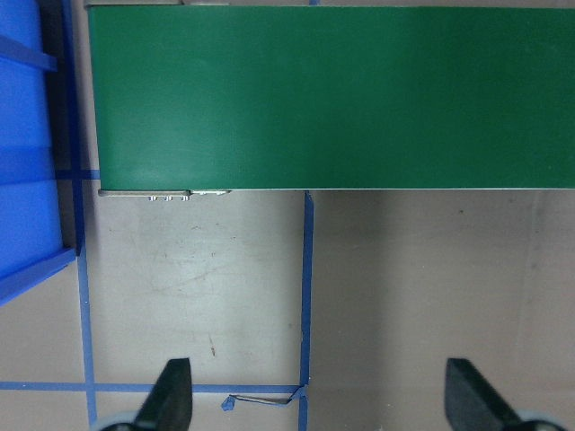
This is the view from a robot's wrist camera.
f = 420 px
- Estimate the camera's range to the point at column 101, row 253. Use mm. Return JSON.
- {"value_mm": 441}
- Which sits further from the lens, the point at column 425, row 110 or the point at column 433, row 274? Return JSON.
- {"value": "point at column 433, row 274"}
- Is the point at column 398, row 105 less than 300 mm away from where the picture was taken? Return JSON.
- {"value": false}
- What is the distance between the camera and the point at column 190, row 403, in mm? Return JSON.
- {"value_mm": 144}
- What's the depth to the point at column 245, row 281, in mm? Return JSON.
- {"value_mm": 449}
